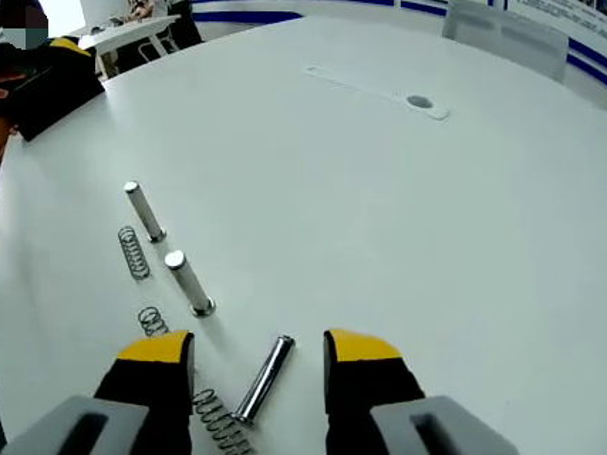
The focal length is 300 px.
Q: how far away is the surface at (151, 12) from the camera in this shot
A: 78.5 inches.
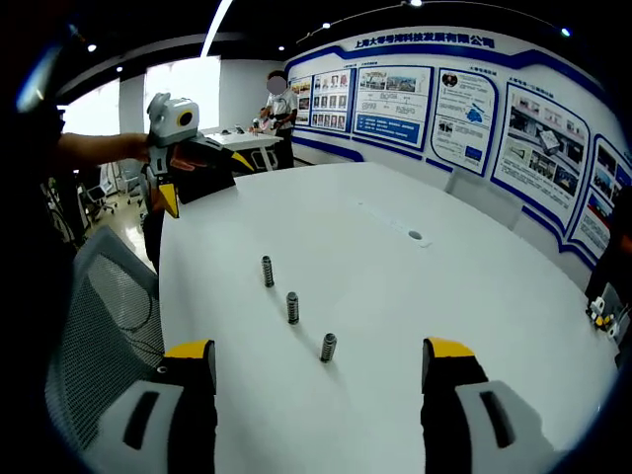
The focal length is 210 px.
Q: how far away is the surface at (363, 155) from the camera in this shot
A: 109.7 inches.
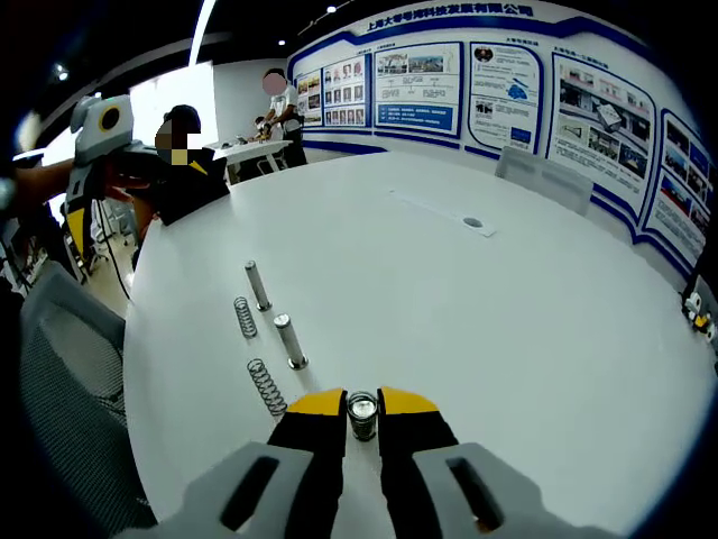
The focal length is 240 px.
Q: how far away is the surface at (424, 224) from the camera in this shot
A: 15.9 inches.
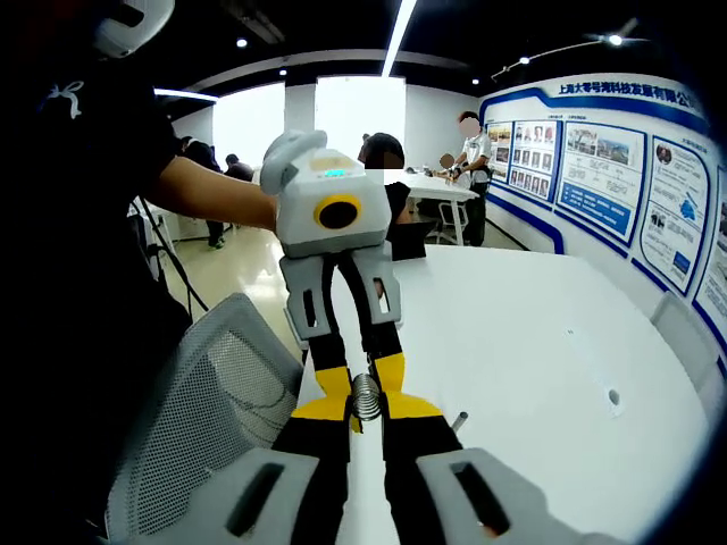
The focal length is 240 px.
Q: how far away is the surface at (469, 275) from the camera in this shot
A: 25.7 inches.
